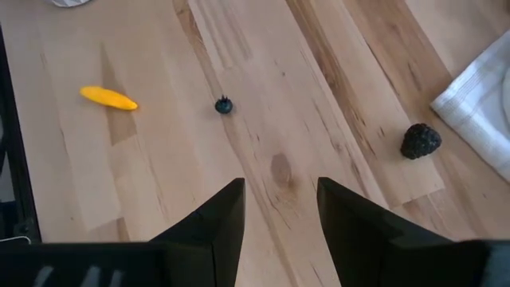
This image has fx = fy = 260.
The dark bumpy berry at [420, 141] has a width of 2.7 cm.
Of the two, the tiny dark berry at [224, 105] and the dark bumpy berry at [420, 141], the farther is the tiny dark berry.
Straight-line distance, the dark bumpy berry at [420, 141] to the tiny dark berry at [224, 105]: 15.4 cm.
